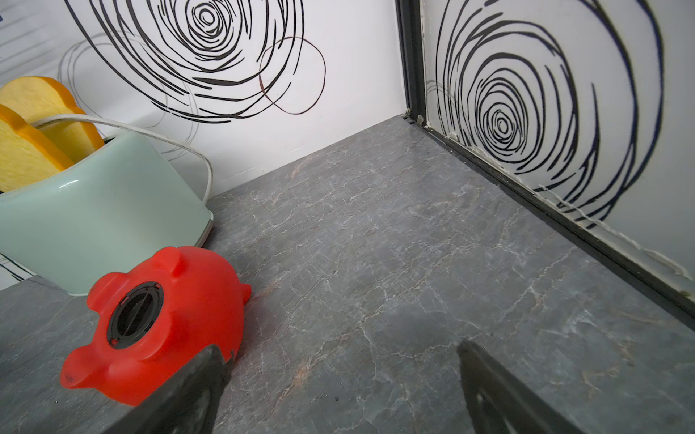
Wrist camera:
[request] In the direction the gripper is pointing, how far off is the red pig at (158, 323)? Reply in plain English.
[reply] Approx. 5.3 cm.
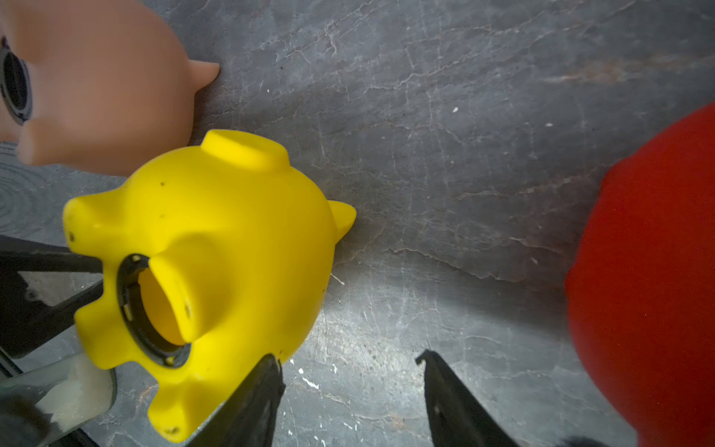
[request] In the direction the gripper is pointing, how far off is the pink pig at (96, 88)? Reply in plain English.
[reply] Approx. 9.2 cm.
